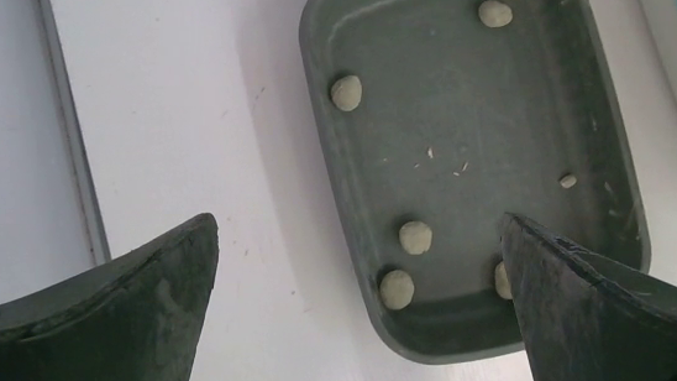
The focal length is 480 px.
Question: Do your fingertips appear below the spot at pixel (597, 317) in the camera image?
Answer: No.

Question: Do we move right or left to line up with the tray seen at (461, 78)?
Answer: With respect to the fingers, the tray is located on the right.

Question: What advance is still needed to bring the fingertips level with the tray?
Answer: Looking down the gripper's axis, the fingertips are behind the tray by 28.7cm.

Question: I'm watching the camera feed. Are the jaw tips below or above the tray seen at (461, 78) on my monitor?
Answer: The jaw tips appear below the tray seen at (461, 78) in the image.

